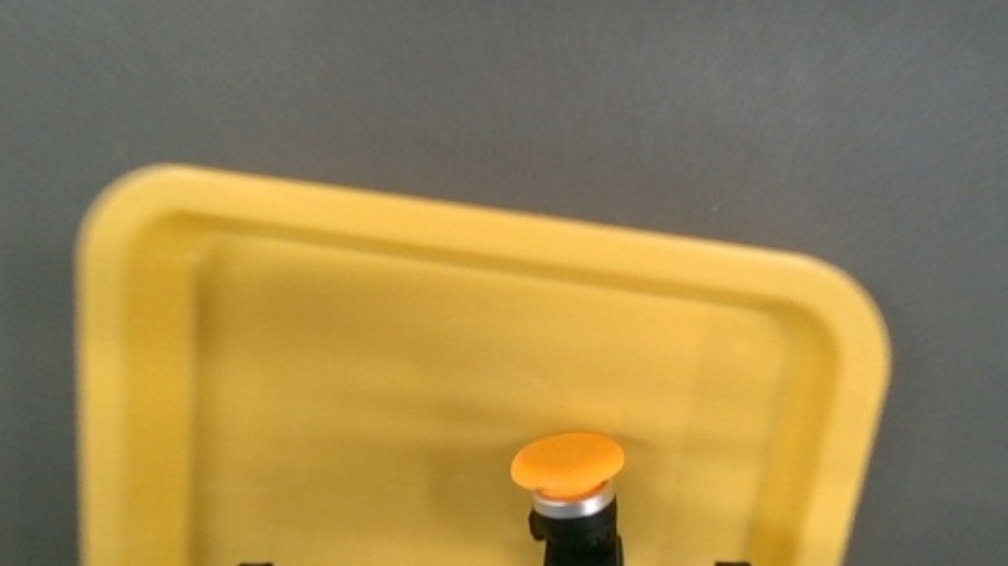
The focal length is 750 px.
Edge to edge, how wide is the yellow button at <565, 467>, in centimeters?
3.7 centimeters
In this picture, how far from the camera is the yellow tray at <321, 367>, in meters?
0.278 meters
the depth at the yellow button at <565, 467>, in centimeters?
24.7 centimeters
